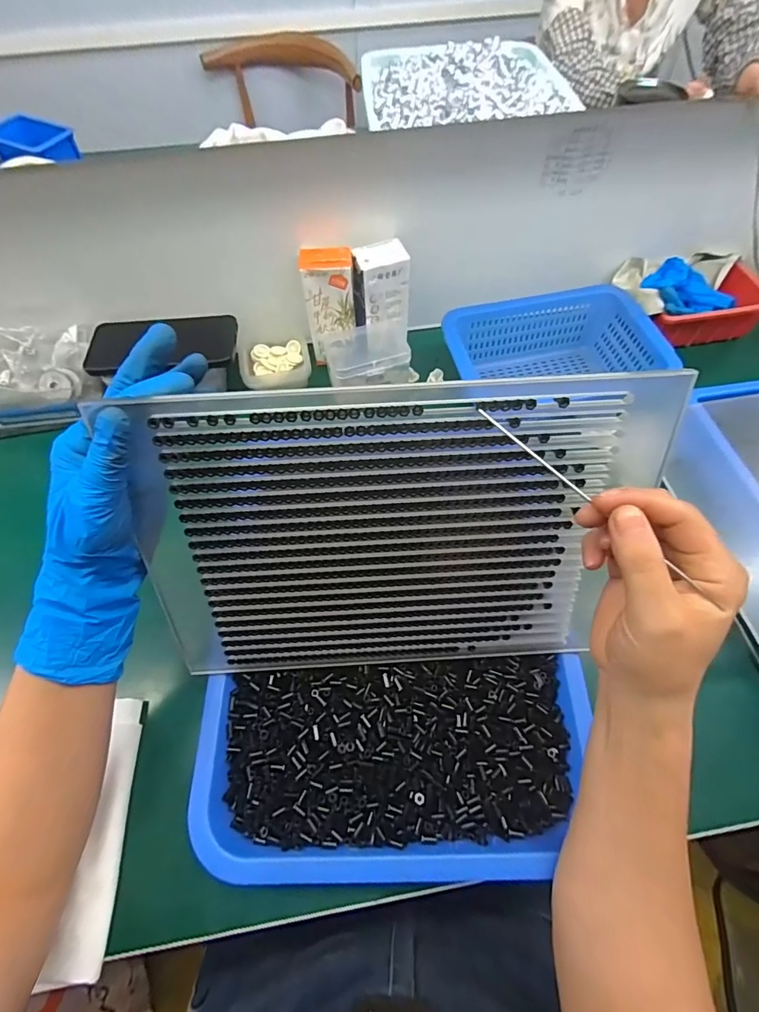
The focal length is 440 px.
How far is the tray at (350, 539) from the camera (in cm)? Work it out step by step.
Endpoints: (82, 414), (694, 386)
Physical size ≈ 41.9 cm
Apparent size = √((694 - 82)² + (414 - 386)²) = 613 px
Depth = focal length × physical size / apparent size = 440 × 41.9 / 613 = 30.1 cm
